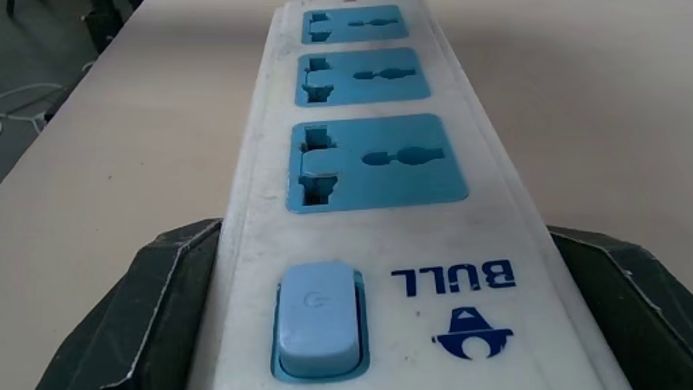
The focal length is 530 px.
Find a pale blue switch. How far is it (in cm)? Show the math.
Position in the image: (318, 316)
Edge pixels: (318, 262), (318, 379)
Size in pixels = 379 - 262 = 117 px
Physical size ≈ 1.6 cm
Distance = focal length × physical size / size in pixels = 530 × 1.6 / 117 = 7.2 cm
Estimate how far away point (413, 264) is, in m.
0.079
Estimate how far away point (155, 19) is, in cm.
31.5
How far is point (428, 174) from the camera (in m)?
0.098
